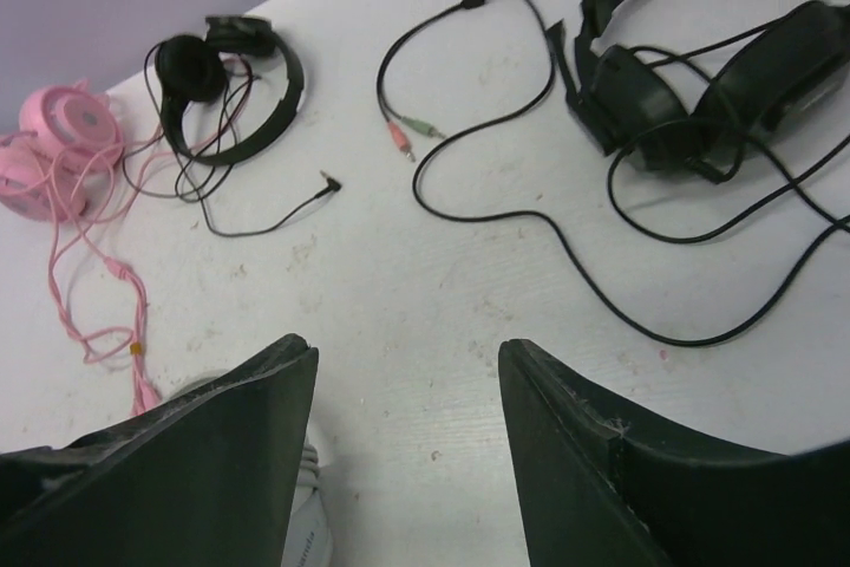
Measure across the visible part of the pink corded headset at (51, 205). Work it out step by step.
Real size: about 29.3 cm
Edges: (26, 99), (88, 363)
Size in pixels = sqrt((88 - 26)^2 + (363 - 99)^2) = 271 px
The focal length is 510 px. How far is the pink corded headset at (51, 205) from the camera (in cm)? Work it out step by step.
Distance = focal length * real size / size in pixels = 510 * 29.3 / 271 = 55.1 cm
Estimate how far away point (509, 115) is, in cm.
38.4
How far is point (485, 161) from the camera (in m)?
0.381
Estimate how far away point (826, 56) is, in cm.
24.4
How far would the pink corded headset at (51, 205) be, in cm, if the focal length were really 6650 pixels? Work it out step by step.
Distance = focal length * real size / size in pixels = 6650 * 29.3 / 271 = 719.0 cm
